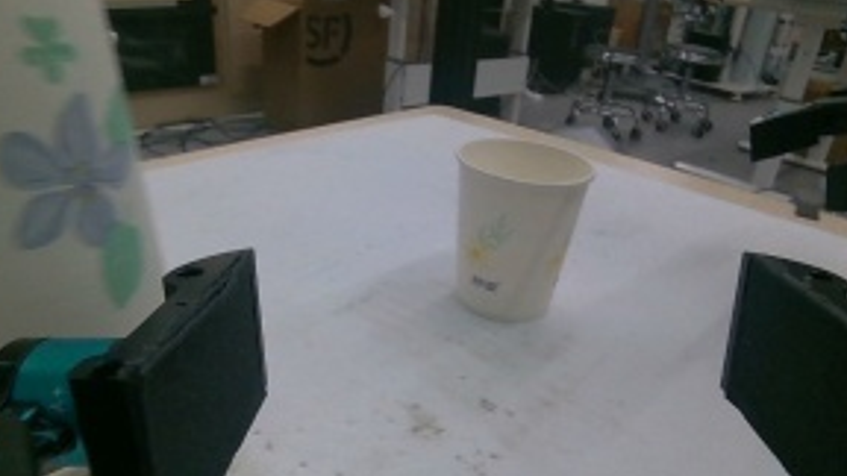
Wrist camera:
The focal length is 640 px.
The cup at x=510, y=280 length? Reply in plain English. At full length, the cup at x=510, y=280 measures close to 0.10m.
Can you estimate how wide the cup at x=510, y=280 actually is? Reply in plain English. The physical width of the cup at x=510, y=280 comes out to 0.06m.
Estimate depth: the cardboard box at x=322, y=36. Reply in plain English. The picture puts the cardboard box at x=322, y=36 at a depth of 2.50m.
